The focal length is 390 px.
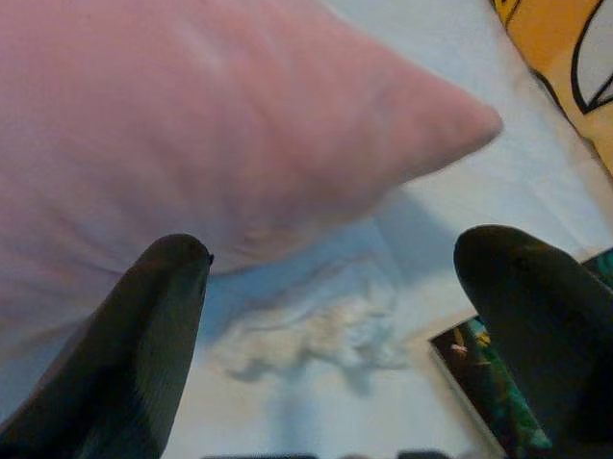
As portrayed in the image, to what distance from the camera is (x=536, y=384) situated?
75 millimetres

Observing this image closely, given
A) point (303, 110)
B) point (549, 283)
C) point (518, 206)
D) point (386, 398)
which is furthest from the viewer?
point (518, 206)

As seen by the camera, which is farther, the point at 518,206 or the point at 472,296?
the point at 518,206

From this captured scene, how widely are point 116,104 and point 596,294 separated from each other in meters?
0.121

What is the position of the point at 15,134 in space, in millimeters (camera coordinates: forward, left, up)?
(104, 78, 26)

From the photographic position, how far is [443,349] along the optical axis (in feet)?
0.574

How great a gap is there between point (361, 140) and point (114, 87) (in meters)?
0.077

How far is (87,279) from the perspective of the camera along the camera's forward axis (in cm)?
13.3

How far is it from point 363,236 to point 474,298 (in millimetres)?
123

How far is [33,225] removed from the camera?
4.50 inches

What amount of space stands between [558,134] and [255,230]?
25.6 cm

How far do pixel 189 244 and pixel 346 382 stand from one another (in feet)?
0.371

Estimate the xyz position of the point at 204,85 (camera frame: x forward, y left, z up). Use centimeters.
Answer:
(11.6, 3.1, 4.3)

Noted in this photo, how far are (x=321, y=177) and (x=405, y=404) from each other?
0.106 meters

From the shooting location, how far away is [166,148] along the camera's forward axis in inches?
4.50

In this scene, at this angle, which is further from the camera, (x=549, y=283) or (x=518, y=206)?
(x=518, y=206)

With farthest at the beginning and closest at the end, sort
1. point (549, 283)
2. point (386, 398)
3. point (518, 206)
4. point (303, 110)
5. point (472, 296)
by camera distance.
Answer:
point (518, 206) > point (386, 398) > point (303, 110) > point (472, 296) > point (549, 283)

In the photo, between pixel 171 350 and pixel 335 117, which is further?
pixel 335 117

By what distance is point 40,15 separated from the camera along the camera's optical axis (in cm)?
10.7

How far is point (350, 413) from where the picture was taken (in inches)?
6.58

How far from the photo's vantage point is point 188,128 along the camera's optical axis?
0.115 metres

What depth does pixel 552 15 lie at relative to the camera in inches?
12.29

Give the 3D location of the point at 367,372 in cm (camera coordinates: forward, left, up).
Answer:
(17.5, -2.7, -6.4)
